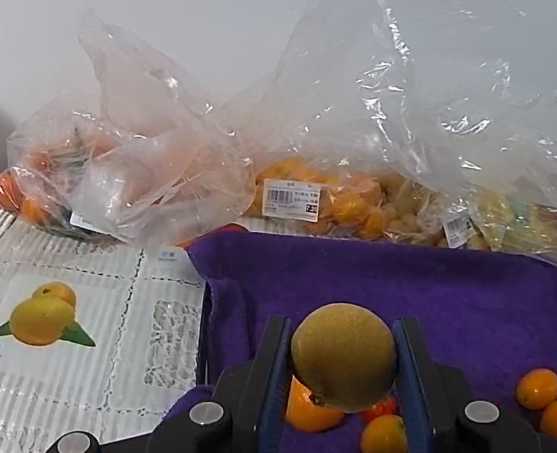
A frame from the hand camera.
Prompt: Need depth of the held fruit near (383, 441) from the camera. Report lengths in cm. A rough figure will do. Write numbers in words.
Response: Twenty-three centimetres.

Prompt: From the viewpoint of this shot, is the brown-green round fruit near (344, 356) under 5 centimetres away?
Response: No.

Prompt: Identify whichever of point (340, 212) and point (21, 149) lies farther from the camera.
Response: Point (340, 212).

